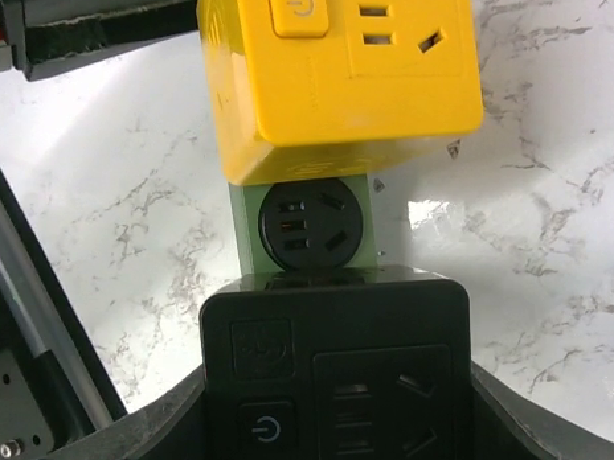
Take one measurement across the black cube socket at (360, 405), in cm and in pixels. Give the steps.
True span ≈ 5.9 cm
Endpoints: (210, 414), (470, 399)
Span in the image = sqrt((470 - 210)^2 + (414 - 399)^2) = 260 px
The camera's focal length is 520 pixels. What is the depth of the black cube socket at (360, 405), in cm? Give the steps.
Distance from the camera = focal length * true span / span in the image = 520 * 5.9 / 260 = 11.8 cm
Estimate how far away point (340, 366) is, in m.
0.115
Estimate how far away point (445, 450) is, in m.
0.118
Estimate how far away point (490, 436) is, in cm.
10.6
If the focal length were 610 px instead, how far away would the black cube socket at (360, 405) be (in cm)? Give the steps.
Distance from the camera = focal length * true span / span in the image = 610 * 5.9 / 260 = 13.8 cm
